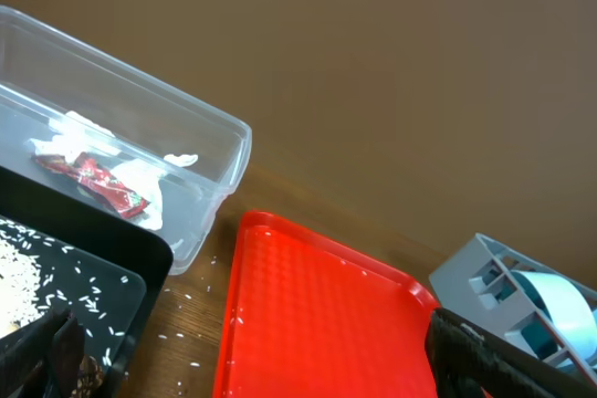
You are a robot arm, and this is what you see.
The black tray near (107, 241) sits 0.244 meters from the gripper's fingertips.
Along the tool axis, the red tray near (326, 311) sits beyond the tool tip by 0.226 meters.
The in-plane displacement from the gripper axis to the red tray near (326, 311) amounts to 0.079 meters to the right and 0.208 meters down.
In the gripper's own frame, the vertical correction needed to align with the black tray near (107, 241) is 0.094 meters down.
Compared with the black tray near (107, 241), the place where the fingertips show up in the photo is lower.
